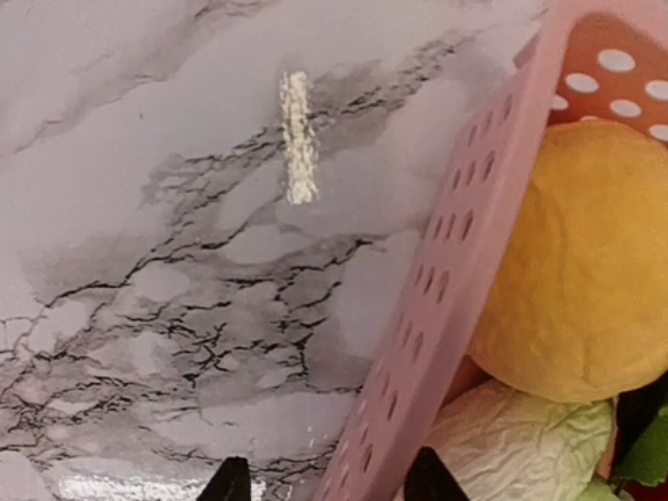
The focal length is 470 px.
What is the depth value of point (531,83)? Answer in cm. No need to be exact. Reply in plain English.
Somewhere near 7cm.
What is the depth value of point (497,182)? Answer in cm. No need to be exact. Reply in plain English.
Somewhere near 8cm.
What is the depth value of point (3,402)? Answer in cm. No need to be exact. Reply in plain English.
Somewhere near 16cm.
